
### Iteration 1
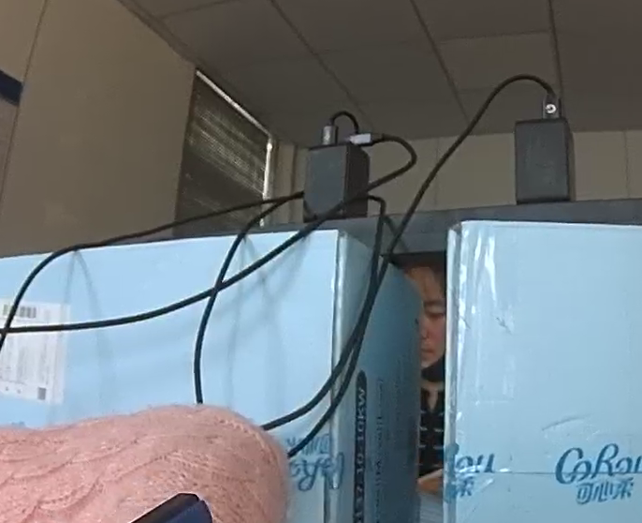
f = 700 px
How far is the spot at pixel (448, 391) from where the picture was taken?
0.37 m
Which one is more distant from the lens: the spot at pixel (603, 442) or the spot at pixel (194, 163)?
the spot at pixel (194, 163)

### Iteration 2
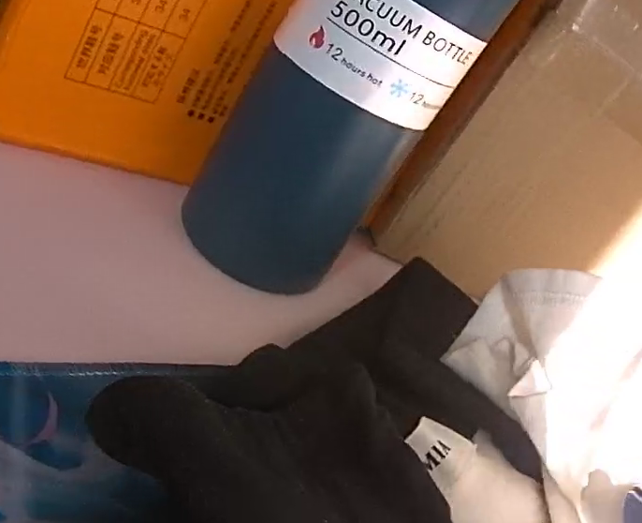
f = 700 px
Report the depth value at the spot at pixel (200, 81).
0.27 m
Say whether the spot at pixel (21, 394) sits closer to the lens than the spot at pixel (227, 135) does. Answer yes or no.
yes
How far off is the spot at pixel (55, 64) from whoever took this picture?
0.24 m

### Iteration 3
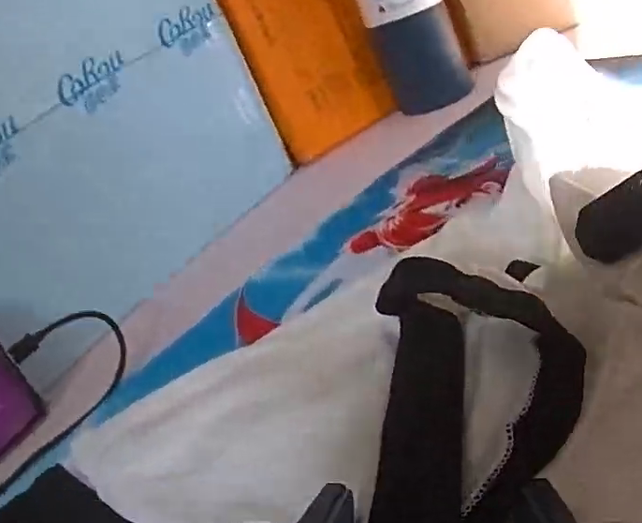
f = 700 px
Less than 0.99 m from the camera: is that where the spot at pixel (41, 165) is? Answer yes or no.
yes
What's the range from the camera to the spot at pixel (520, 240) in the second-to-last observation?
0.34 m
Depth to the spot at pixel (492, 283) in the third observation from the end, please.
0.37 m

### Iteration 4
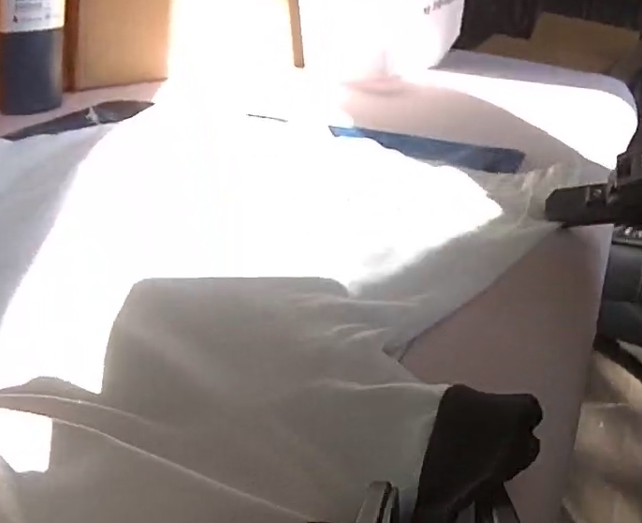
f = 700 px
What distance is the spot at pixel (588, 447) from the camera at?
1.29 m
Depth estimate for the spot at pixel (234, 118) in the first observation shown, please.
4.14 m
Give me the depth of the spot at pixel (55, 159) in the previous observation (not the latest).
0.44 m
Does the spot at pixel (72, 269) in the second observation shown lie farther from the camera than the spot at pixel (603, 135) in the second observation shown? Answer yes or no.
no
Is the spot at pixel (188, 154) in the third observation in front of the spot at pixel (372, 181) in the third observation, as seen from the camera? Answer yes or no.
no
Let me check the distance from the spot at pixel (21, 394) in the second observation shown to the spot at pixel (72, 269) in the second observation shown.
0.06 m
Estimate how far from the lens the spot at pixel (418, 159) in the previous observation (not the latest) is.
0.42 m
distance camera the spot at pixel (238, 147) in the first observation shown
4.18 m
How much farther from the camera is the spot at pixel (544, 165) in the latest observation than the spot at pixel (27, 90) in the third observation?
0.08 m
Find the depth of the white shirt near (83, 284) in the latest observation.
0.27 m
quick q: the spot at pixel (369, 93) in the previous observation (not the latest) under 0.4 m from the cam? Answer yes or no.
no
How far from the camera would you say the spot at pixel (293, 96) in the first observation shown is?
3.97 m
